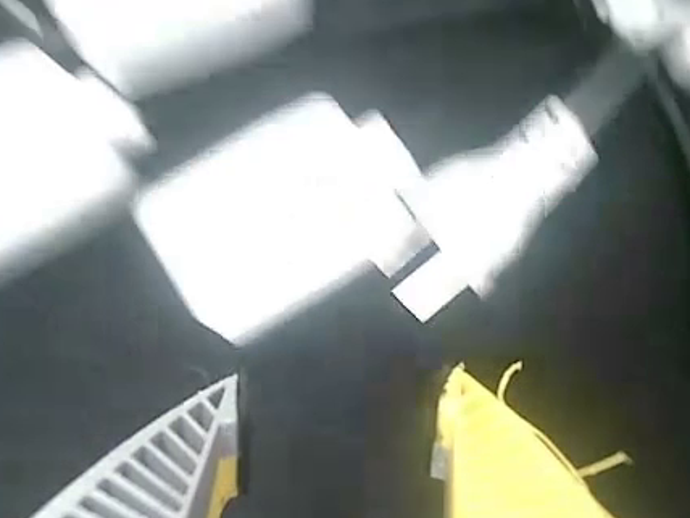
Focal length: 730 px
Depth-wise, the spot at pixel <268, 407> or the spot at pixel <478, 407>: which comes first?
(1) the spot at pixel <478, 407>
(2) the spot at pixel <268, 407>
(1) the spot at pixel <478, 407>

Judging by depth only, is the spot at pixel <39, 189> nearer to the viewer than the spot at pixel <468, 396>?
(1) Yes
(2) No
(2) No

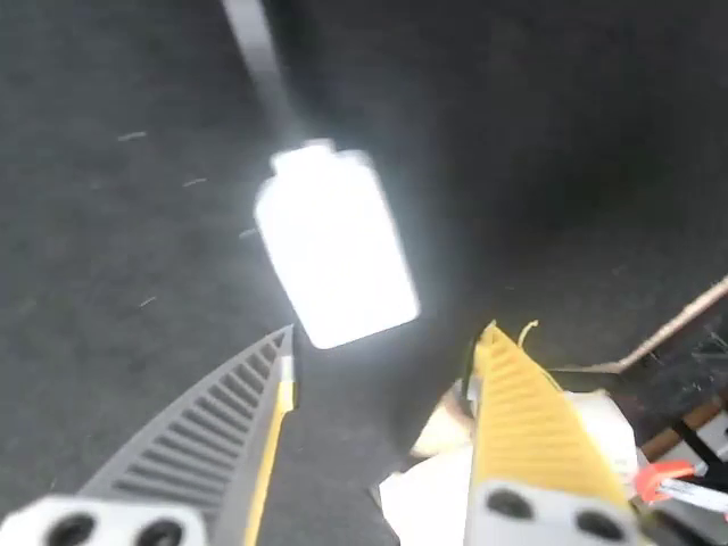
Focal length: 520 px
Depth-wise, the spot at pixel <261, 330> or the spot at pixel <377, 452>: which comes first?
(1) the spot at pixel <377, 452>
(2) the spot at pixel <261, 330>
(2) the spot at pixel <261, 330>

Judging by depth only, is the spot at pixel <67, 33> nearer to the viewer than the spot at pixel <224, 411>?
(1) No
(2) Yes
(1) No

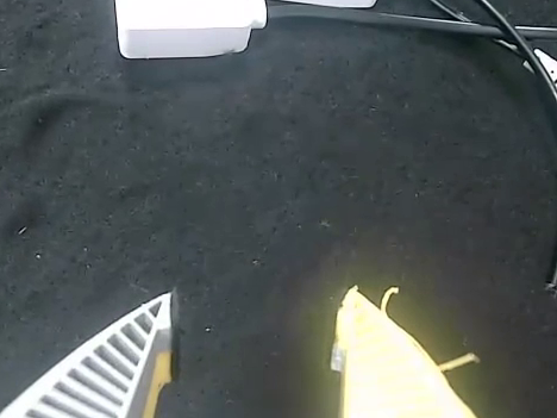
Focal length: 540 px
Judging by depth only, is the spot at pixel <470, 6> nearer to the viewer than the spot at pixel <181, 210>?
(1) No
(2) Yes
(1) No

